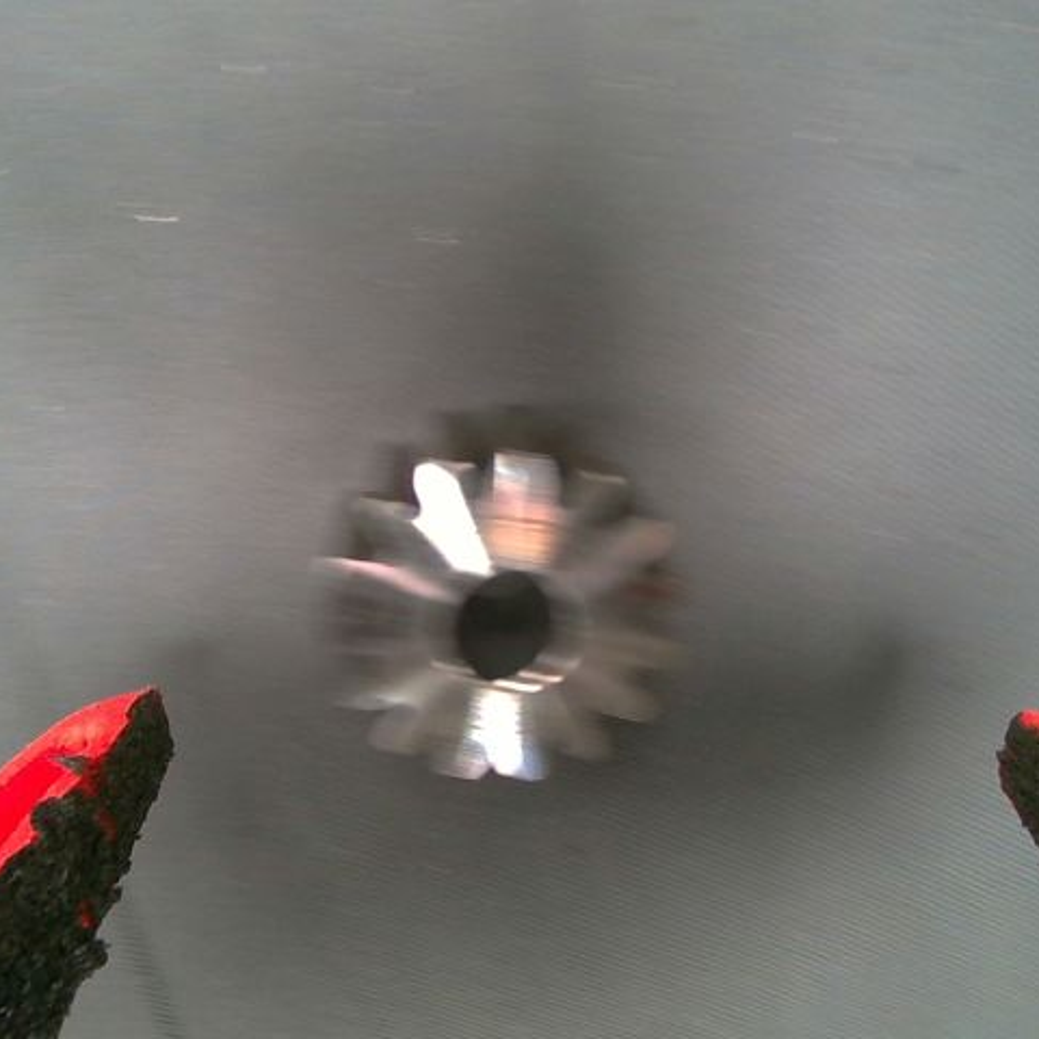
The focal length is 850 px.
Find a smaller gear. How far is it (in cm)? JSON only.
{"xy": [501, 557], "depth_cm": 9.7}
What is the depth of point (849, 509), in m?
0.128
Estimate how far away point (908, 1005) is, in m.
0.168
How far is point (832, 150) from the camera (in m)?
0.111
